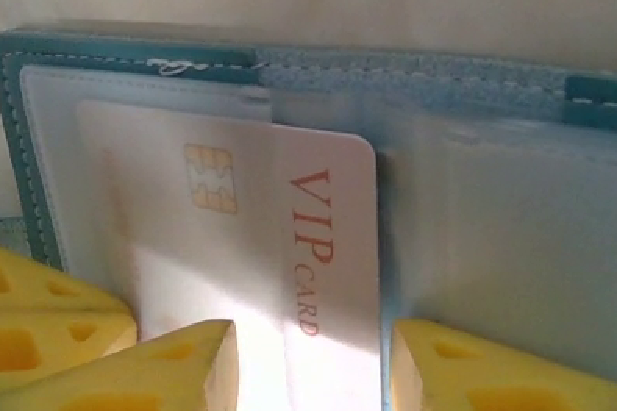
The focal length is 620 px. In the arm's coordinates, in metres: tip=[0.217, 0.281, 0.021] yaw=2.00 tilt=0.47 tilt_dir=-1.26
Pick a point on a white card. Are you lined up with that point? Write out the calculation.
White card: pixel (236, 219)
Spot straight below the gripper: (329, 327)
Error right in the picture ~ -0.017 m
Error up in the picture ~ 0.016 m
Picture right, in the arm's axes = (cos(yaw), sin(yaw)) = (cos(2.00), sin(2.00)) = (-0.416, 0.909)
Picture up, in the arm's axes = (-sin(yaw), cos(yaw)) = (-0.909, -0.416)
Move = error right * picture right + error up * picture up = -0.017 * (-0.416, 0.909) + 0.016 * (-0.909, -0.416) = (-0.007, -0.022) m
New position = tip + move = (0.217, 0.281) + (-0.007, -0.022) = (0.210, 0.259) m
Distance to move = sqrt((-0.007)**2 + (-0.022)**2) = 0.023 m
Lined up (within 0.02 m)? 0.023 >= 0.02, so no
